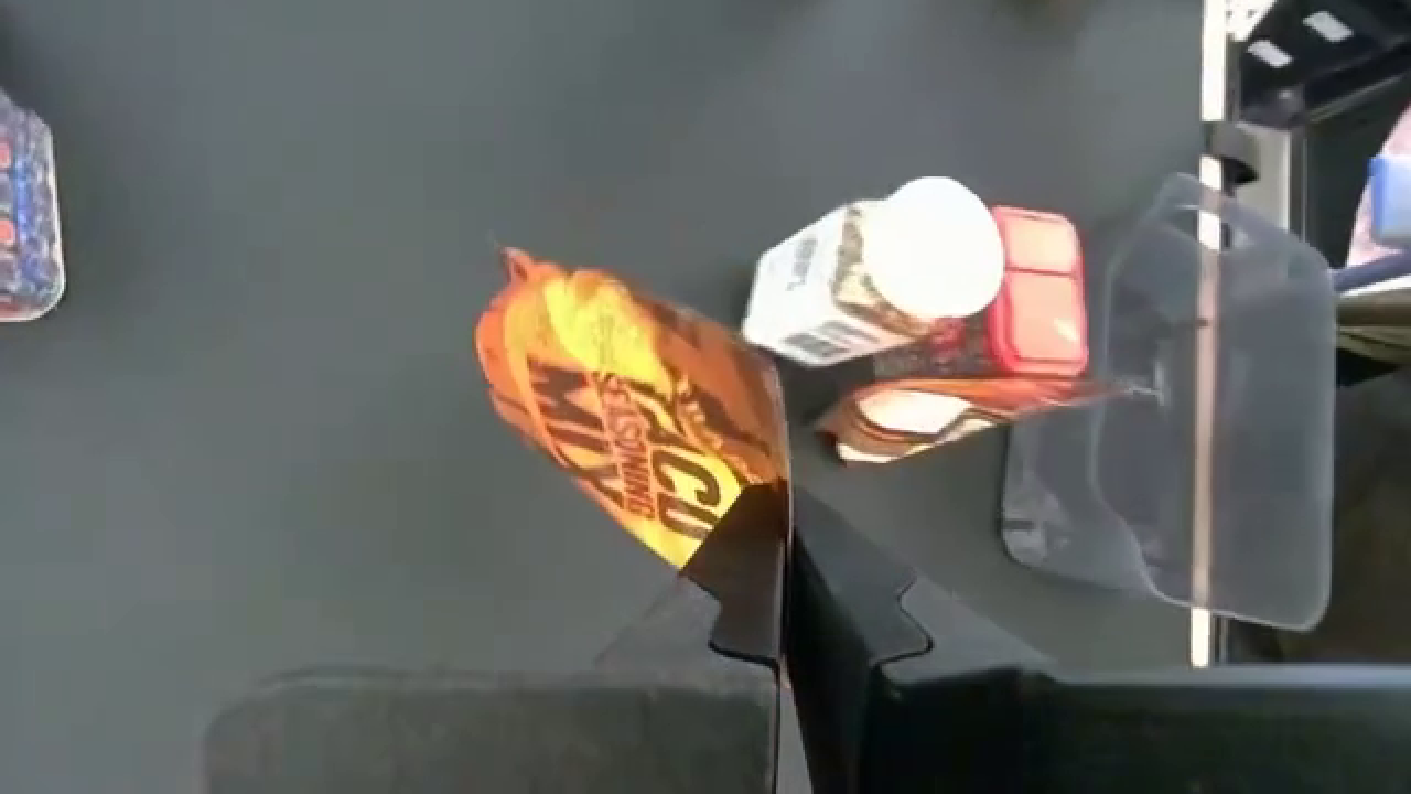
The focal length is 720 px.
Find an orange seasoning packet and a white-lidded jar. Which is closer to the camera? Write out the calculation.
Orange seasoning packet: at (633, 389), depth ~ 12.1 cm
White-lidded jar: at (889, 267), depth ~ 22.6 cm
Comparison: 12.1 < 22.6
Closer: orange seasoning packet
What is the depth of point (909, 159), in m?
0.366
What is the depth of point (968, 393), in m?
0.237
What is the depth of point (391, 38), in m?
0.265
